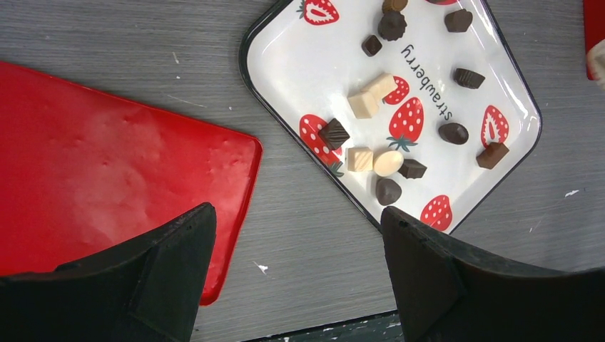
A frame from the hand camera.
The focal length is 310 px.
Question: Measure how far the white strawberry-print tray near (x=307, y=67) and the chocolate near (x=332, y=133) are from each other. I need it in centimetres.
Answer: 7cm

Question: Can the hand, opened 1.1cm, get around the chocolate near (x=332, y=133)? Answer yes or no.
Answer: no

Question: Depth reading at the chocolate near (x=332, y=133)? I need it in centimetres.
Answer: 33cm

